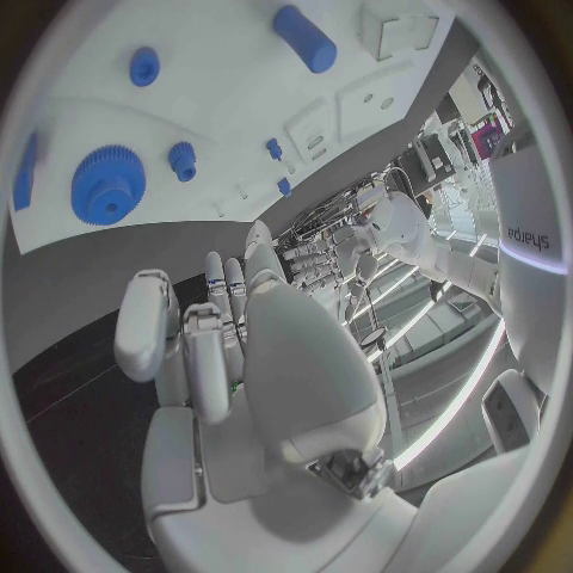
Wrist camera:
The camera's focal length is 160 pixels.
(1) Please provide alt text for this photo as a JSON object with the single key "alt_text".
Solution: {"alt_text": "Fisheye view of a pale robotic hand beside a white table holding blue gears and other parts."}
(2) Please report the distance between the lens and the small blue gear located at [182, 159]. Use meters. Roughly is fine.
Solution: 0.09
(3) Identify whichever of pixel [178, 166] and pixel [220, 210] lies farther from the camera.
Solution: pixel [220, 210]
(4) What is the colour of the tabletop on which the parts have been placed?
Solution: The parts have been placed on a white tabletop.
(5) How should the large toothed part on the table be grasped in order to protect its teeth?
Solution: Gently, by its raised central hub.
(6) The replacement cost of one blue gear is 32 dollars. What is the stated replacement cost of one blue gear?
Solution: The stated replacement cost of one blue gear is 32 dollars.
